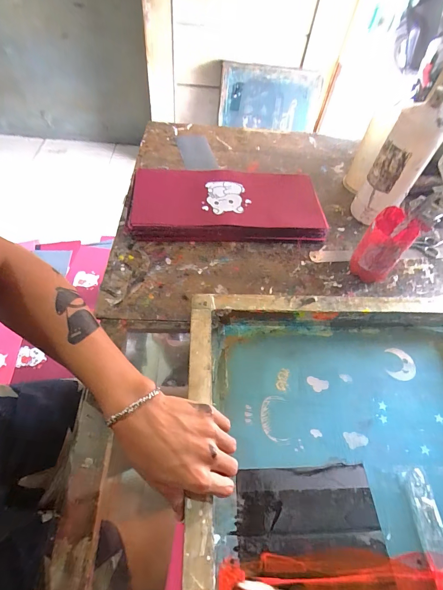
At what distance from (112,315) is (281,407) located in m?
0.276

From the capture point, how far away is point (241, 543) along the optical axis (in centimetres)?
32.4

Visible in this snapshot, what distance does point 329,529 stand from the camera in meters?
0.336

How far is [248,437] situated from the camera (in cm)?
38.5

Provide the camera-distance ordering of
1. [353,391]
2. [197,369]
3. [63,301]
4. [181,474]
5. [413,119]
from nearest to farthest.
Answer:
[181,474], [63,301], [197,369], [353,391], [413,119]

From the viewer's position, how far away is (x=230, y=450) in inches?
12.52

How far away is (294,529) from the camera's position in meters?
0.334

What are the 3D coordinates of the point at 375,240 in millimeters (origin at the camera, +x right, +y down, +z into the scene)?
(231, -82, 469)

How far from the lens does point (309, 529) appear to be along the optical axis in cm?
33.4

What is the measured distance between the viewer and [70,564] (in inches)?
12.22

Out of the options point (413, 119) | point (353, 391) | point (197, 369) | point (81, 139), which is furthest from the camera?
point (81, 139)

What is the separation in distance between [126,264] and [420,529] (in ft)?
1.712

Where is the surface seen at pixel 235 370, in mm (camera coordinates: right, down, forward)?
(20, 106, 433)

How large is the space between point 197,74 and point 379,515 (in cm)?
140.4

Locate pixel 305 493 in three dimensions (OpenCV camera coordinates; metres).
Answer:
(0.096, 0.226, 0.355)

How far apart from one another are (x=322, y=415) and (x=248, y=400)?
0.099 meters

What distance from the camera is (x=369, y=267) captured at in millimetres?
508

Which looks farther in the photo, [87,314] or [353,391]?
[353,391]

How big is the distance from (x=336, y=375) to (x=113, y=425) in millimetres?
306

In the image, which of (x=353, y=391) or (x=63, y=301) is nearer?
(x=63, y=301)

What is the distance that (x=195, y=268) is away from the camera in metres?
0.534

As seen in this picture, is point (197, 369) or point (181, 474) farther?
point (197, 369)

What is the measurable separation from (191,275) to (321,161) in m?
0.463
